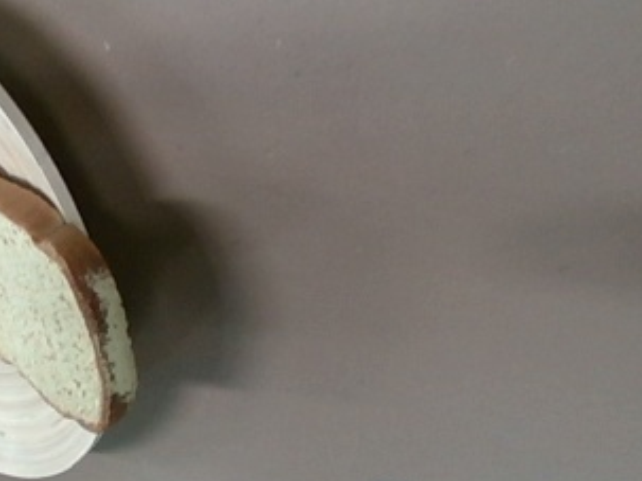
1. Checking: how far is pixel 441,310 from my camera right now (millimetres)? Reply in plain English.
The depth at pixel 441,310 is 325 millimetres.
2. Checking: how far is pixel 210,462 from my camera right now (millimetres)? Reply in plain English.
The depth at pixel 210,462 is 436 millimetres.
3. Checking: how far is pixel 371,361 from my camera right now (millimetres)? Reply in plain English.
The depth at pixel 371,361 is 352 millimetres.
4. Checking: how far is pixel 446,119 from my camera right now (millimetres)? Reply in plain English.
The depth at pixel 446,119 is 289 millimetres.
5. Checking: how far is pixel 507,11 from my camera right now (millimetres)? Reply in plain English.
The depth at pixel 507,11 is 264 millimetres.
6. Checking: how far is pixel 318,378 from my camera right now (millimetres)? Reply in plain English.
The depth at pixel 318,378 is 372 millimetres.
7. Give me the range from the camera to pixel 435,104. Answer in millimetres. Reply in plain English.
The depth of pixel 435,104 is 289 millimetres.
